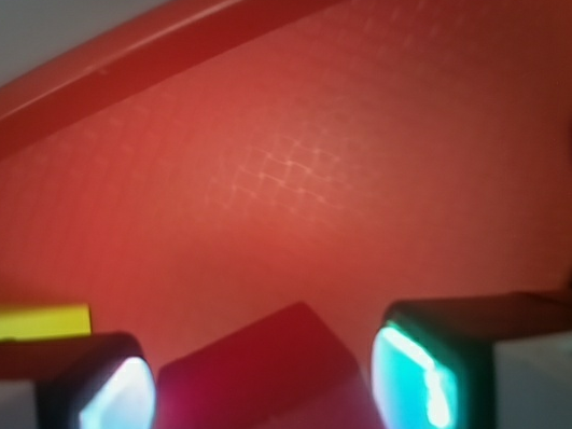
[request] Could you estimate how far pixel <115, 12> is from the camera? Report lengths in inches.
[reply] 4.9 in.
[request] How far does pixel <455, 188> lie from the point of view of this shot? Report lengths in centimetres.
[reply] 14.9 cm.
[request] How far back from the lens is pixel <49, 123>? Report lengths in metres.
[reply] 0.130 m.
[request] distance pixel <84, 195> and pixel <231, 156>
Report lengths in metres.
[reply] 0.061 m.
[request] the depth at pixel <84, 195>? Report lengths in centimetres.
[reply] 13.7 cm.
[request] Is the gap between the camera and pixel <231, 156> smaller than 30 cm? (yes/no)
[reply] Yes.
